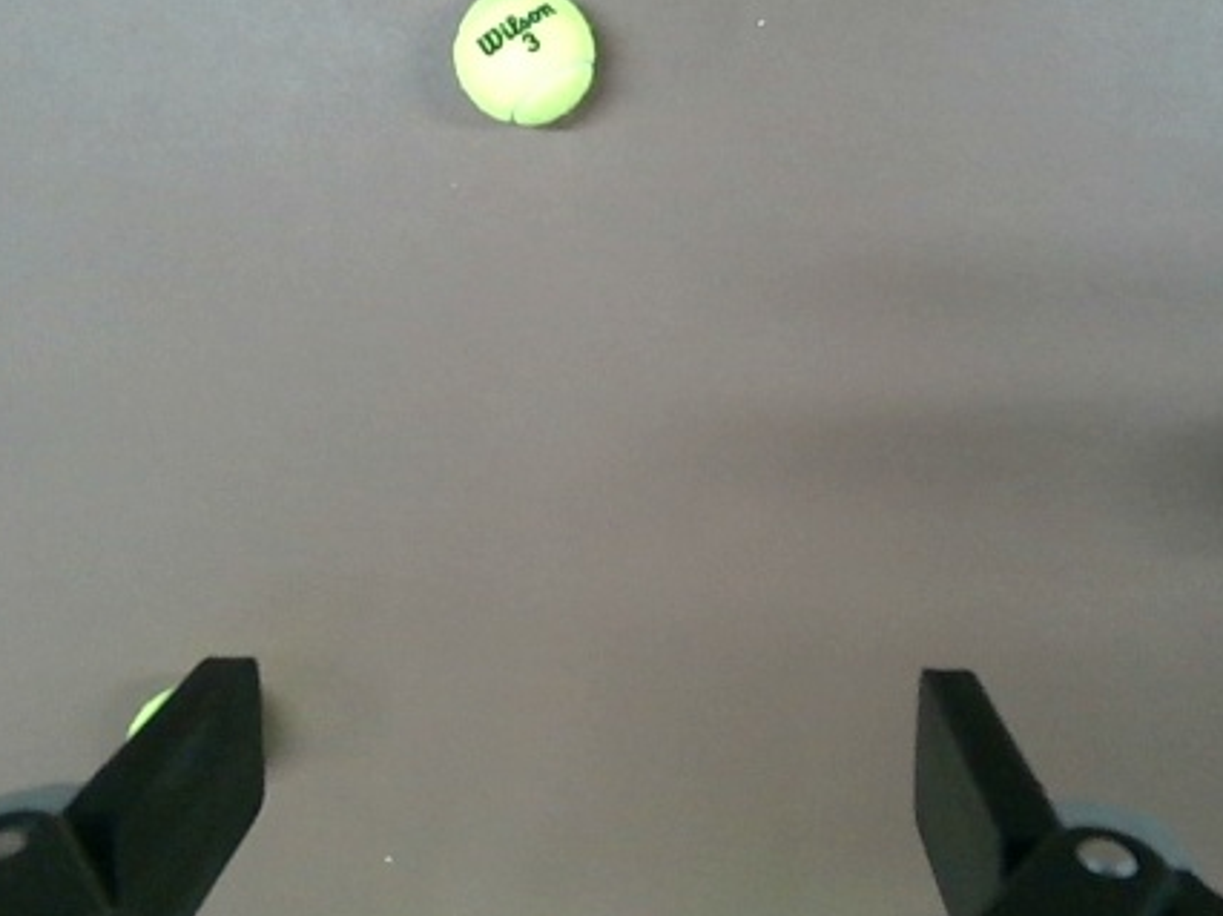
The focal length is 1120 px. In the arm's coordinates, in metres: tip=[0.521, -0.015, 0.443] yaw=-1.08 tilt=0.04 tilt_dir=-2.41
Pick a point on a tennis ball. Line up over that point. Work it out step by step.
Tennis ball: pixel (521, 41)
Where the gripper would land: (634, 321)
Gap right in the image ≈ -0.048 m
Gap up in the image ≈ 0.143 m
Image right, in the arm's axes = (cos(yaw), sin(yaw)) = (cos(-1.08), sin(-1.08)) = (0.471, -0.882)
Image up, in the arm's axes = (-sin(yaw), cos(yaw)) = (0.882, 0.471)
Move = gap right × image right + gap up × image up = -0.048 × (0.471, -0.882) + 0.143 × (0.882, 0.471) = (0.104, 0.110) m
Goal = tip + move = (0.521, -0.015) + (0.104, 0.110) = (0.625, 0.095) m
Length of the move = √(0.104² + 0.110²) = 0.151 m
Lined up already (within 0.02 m)? 0.151 ≥ 0.02, so no
